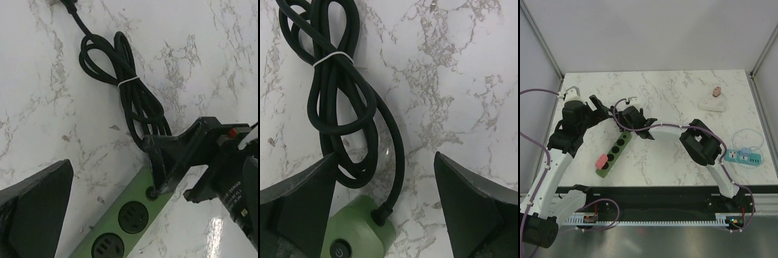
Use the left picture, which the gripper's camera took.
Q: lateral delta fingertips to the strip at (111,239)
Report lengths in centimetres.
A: 5.2 cm left.
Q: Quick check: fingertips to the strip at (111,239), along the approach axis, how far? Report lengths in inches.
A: 1.5 in.
